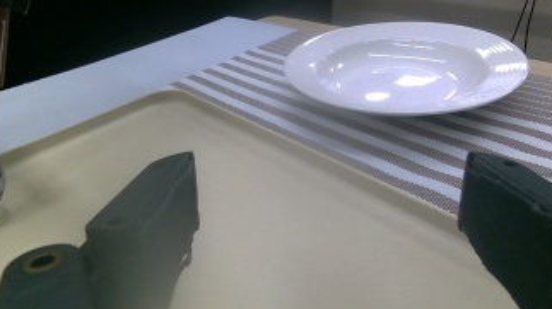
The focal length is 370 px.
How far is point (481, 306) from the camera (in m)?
0.169
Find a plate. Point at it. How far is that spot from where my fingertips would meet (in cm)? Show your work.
Where the fingertips would meet: pixel (324, 178), depth ≈ 11.2 cm
Plate: pixel (392, 69), depth ≈ 38.5 cm
Ahead = object depth − fingertip depth = 38.5 − 11.2 = 27.3 cm
Right of the fingertips ≈ 9.3 cm
Down from the fingertips ≈ -9.4 cm
Distance = √(ahead² + right² + down²) = √(27.3² + 9.3² + (-9.4)²) = 30.3 cm
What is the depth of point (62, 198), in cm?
26.7
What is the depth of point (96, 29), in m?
0.744
